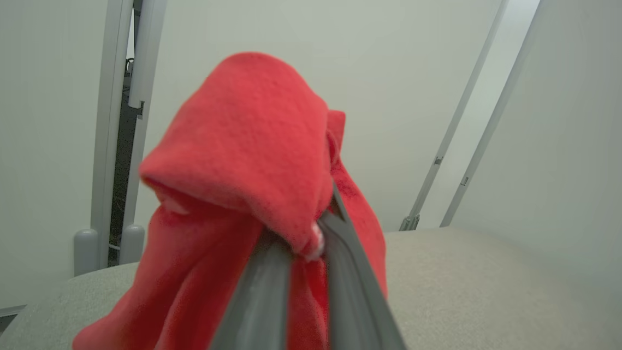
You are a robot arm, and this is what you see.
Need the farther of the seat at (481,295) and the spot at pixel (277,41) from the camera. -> spot at pixel (277,41)
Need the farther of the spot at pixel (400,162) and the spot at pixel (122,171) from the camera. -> spot at pixel (400,162)
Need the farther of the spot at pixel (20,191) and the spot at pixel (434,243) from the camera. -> spot at pixel (434,243)
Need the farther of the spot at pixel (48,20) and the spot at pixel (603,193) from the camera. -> spot at pixel (603,193)
